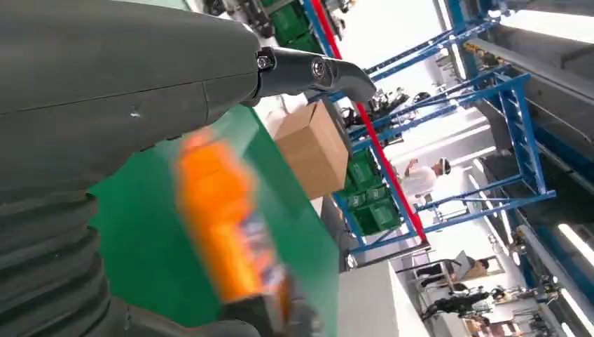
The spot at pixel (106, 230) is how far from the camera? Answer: Somewhere near 32.3 centimetres.
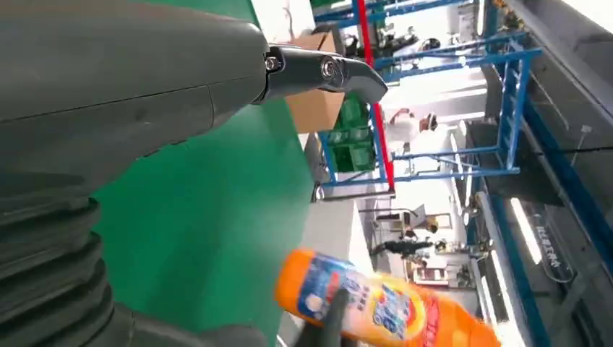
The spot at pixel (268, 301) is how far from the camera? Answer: Somewhere near 71.2 centimetres.
